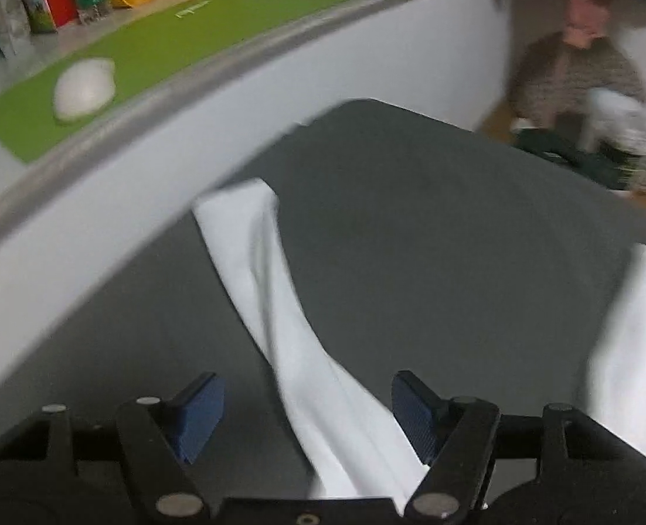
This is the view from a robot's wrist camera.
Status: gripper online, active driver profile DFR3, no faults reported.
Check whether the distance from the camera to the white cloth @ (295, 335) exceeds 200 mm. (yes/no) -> yes
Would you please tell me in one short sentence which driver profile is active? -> The active driver profile is DFR3.
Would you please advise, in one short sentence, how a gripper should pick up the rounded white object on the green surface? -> Please grip it gently by its sides, as its rounded shape could slip.
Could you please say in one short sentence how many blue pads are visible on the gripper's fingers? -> There are two blue pads visible.
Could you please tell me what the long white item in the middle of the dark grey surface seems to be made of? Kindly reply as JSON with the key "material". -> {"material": "fabric"}
